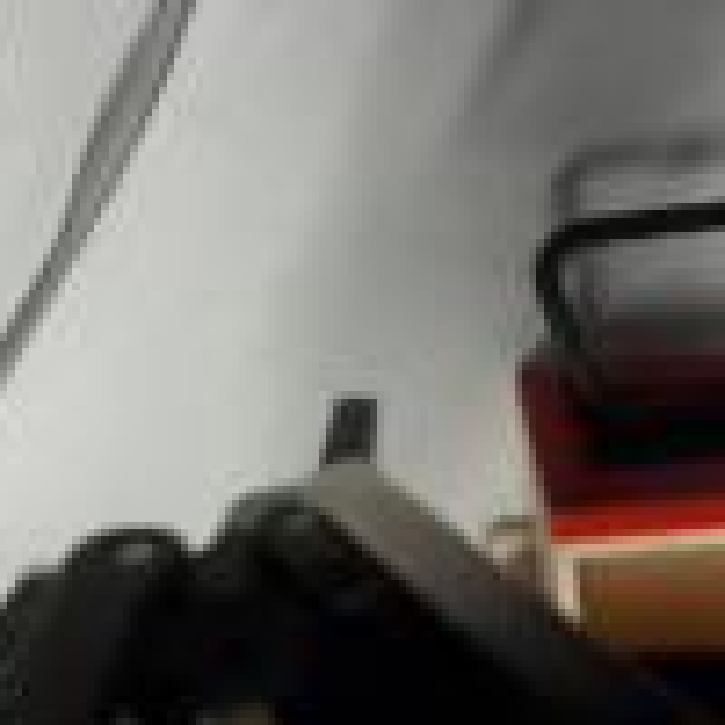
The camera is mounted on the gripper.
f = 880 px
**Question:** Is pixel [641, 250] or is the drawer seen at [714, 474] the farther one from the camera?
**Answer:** Pixel [641, 250].

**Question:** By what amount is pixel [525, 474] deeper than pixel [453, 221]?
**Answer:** Roughly 4.4cm.

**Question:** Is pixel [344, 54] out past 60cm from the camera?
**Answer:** No

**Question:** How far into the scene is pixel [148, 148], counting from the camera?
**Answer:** Looks like 28.1cm.

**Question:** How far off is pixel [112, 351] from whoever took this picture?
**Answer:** About 31.5cm from the camera.

